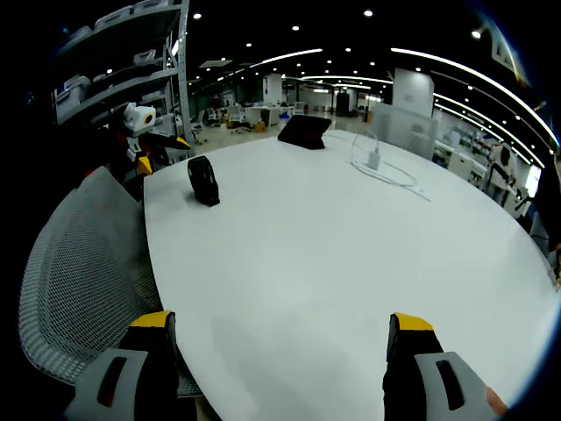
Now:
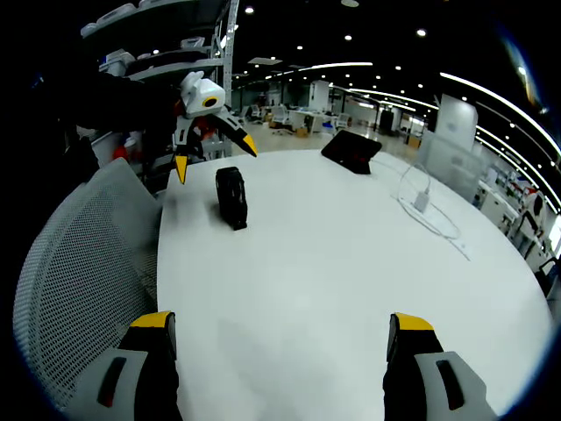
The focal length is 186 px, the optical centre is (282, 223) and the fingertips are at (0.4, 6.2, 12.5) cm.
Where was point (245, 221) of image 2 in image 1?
[217, 197]
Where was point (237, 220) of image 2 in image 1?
[211, 198]
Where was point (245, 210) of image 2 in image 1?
[216, 188]
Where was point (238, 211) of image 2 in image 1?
[211, 190]
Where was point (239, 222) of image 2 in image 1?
[212, 199]
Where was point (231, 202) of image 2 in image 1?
[204, 184]
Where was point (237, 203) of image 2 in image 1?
[209, 183]
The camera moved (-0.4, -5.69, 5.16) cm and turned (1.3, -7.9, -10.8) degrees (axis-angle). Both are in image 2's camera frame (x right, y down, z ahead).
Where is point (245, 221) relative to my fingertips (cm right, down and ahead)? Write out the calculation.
Match in image 1: (217, 197)
Lens distortion: too large to triangulate
Depth ≈ 31.2 cm
Right of the camera = (x - centre x) · depth / focal length = (245 - 282) · 31.2 / 186 = -6.2 cm
Down from the camera = (y - centre y) · depth / focal length = (221 - 223) · 31.2 / 186 = -0.3 cm
Offset = (right, down, depth) - fingertips = (-6.2, -0.3, 31.2) - (0.4, 6.2, 12.5) = (-6.6, -6.5, 18.7) cm
Between the fingers? no
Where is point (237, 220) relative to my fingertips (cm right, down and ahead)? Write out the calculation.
Match in image 1: (211, 198)
Lens distortion: too large to triangulate
Depth ≈ 30.6 cm
Right of the camera = (x - centre x) · depth / focal length = (237 - 282) · 30.6 / 186 = -7.4 cm
Down from the camera = (y - centre y) · depth / focal length = (220 - 223) · 30.6 / 186 = -0.5 cm
Offset = (right, down, depth) - fingertips = (-7.4, -0.5, 30.6) - (0.4, 6.2, 12.5) = (-7.8, -6.7, 18.1) cm
Between the fingers? no
